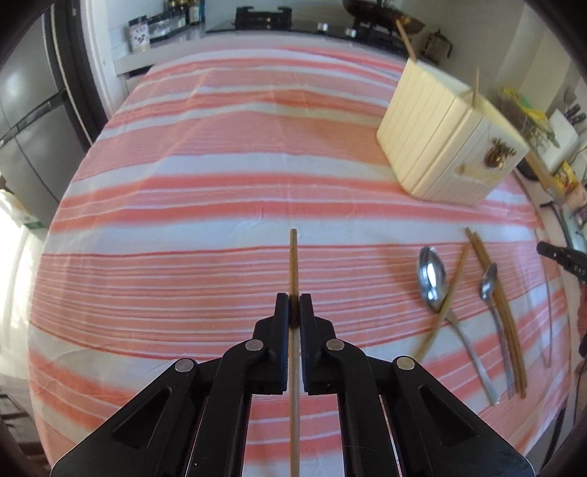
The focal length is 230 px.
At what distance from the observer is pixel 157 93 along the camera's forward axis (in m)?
0.288

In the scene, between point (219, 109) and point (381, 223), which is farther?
point (219, 109)

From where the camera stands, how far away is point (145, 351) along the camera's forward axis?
123mm

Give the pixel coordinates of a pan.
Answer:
(371,11)

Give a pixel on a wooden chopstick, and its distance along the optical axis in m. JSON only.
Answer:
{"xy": [293, 257], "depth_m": 0.135}

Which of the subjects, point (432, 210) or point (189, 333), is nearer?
point (189, 333)

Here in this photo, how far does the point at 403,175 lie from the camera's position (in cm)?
22.3

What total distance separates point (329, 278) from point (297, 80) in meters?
0.348

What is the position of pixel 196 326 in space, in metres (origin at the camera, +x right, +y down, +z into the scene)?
(-0.066, 0.057, 0.139)

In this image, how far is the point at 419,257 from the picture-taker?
164mm

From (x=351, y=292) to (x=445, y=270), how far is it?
4.26 inches

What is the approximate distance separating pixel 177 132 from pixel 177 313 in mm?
213

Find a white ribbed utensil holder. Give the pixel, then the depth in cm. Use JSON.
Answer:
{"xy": [444, 139], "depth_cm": 15.6}

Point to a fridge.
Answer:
(29, 121)

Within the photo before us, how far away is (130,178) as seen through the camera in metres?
0.189

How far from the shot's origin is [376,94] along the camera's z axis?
34.5 centimetres

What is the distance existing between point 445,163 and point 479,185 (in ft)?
0.268

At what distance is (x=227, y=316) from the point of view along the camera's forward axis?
0.478 feet

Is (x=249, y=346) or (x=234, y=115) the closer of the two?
(x=249, y=346)

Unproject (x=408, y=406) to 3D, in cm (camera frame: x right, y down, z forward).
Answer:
(3.1, 4.4, 4.3)

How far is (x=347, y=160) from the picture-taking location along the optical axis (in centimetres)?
23.2
